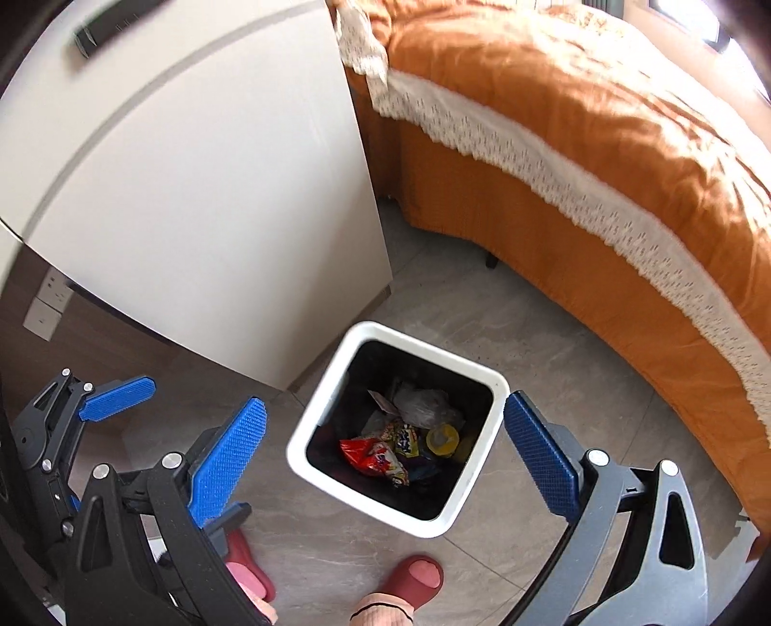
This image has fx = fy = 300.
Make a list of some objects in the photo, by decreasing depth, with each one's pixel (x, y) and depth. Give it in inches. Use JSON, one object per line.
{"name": "yellow plastic cup", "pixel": [443, 440], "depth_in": 18.9}
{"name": "clear plastic bag", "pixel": [427, 409], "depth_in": 18.1}
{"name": "red snack wrapper", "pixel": [370, 456], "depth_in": 16.6}
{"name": "white trash bin", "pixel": [370, 355], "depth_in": 16.0}
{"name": "white cabinet", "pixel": [230, 213], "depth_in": 9.9}

